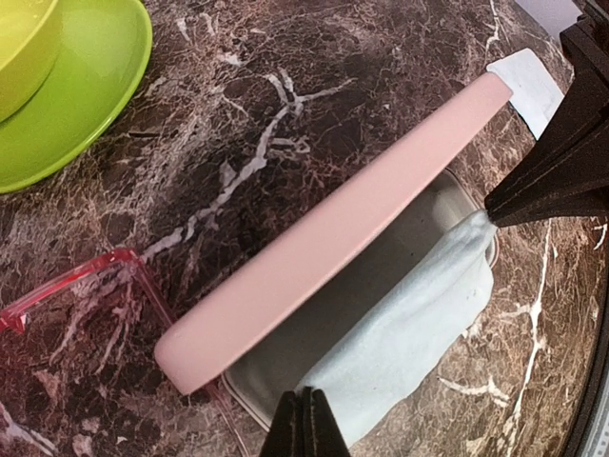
Hey, how wide's the open pink case? -> 15mm
Which is closer to the camera if you compare the open pink case and the blue cloth? -> The open pink case
How far is the red sunglasses from where the picture was taken? -> 126mm
